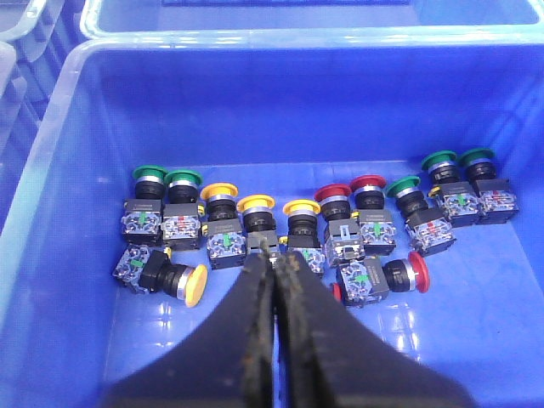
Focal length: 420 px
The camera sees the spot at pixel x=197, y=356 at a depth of 6.5 cm.
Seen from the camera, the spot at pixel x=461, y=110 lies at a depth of 42.2 cm.
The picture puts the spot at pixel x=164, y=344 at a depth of 35.6 cm.
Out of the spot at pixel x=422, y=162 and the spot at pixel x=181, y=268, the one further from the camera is the spot at pixel x=422, y=162.
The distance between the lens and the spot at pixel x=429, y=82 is 38.9 cm.
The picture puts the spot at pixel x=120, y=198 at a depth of 39.7 cm.
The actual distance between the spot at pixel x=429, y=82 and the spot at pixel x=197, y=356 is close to 37.9 cm.
